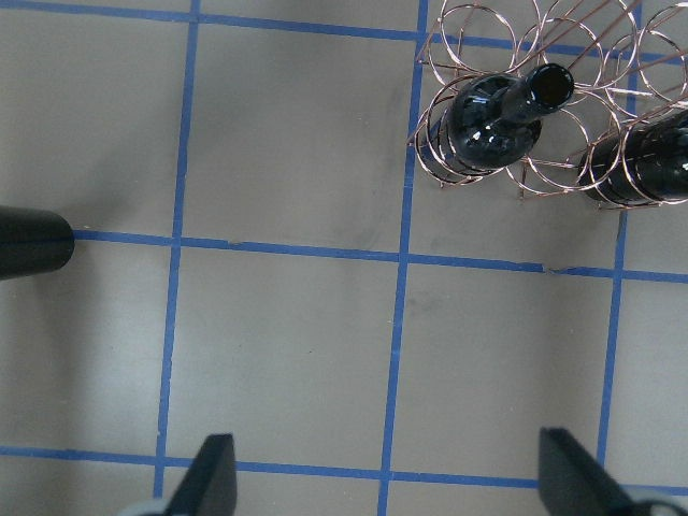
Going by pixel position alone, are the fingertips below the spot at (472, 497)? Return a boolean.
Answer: False.
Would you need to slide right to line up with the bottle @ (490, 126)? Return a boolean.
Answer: true
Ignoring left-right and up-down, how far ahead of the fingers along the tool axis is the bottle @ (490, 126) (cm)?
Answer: 21 cm in the pointing direction.
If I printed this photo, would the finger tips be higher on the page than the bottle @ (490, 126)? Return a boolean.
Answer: False.
